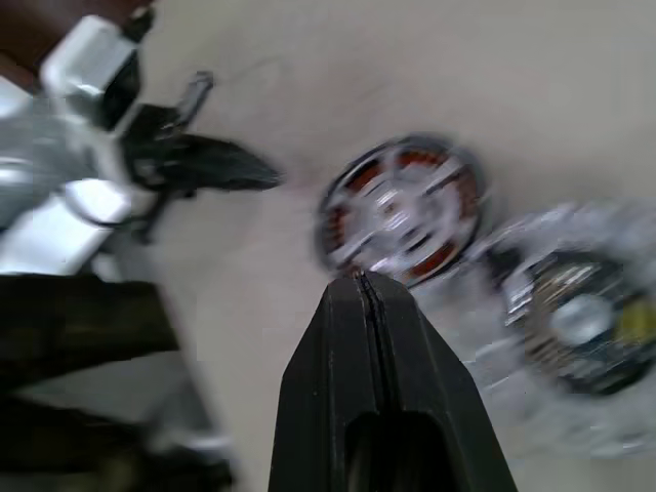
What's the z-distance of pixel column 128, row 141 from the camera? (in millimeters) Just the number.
248
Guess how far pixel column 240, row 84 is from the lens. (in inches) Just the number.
14.3
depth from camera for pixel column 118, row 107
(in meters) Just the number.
0.251
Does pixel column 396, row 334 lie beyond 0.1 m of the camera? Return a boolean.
false
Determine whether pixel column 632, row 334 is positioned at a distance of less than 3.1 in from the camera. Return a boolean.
false
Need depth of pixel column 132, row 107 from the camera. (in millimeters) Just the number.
257
